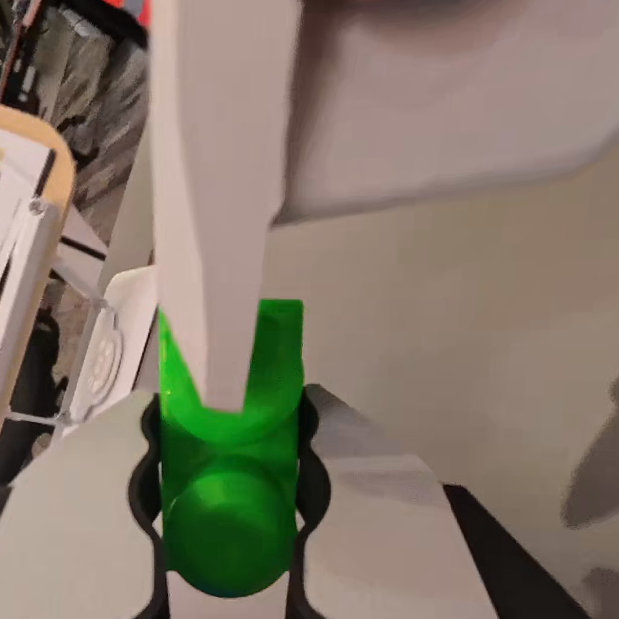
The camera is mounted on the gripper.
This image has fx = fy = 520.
Between the grey table seen at (x=487, y=415) and the green two-stud mega block seen at (x=228, y=509), the greater distance from the camera belongs to the grey table.
Between the spot at pixel (x=71, y=538) and the spot at pixel (x=524, y=411), the greater distance from the camera belongs to the spot at pixel (x=524, y=411).
The camera sees the spot at pixel (x=420, y=404) at a depth of 242 millimetres.
In camera coordinates, the spot at pixel (x=205, y=430) has a depth of 95 millimetres.
Comparing the spot at pixel (x=443, y=308) with the spot at pixel (x=382, y=126), the nearer to the camera is the spot at pixel (x=382, y=126).
From the lens, the spot at pixel (x=190, y=356) is about 81 millimetres away.
